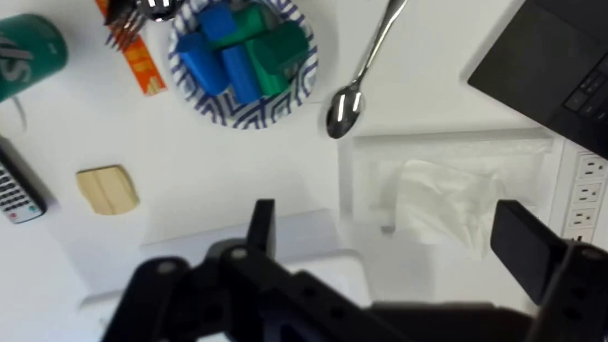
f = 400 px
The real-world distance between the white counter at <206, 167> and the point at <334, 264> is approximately 0.220 m.
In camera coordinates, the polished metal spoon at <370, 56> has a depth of 0.440 m.
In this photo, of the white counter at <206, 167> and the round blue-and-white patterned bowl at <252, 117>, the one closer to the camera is the round blue-and-white patterned bowl.
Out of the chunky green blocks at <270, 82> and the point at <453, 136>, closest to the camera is the chunky green blocks at <270, 82>.
